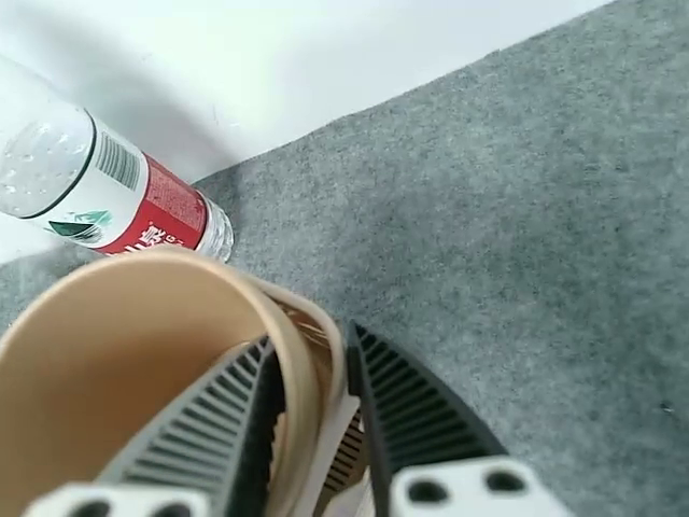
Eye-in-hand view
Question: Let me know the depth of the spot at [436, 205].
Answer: about 250 mm

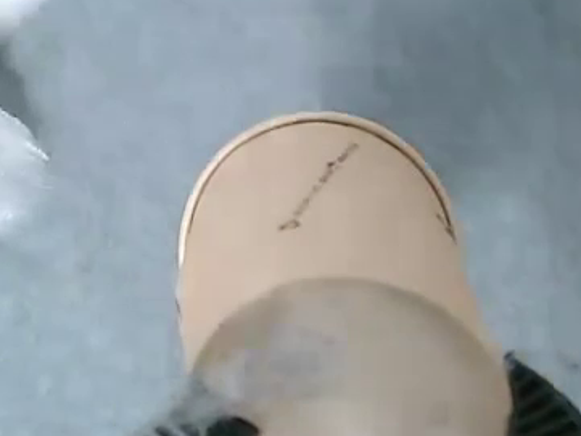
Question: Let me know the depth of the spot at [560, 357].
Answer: about 235 mm

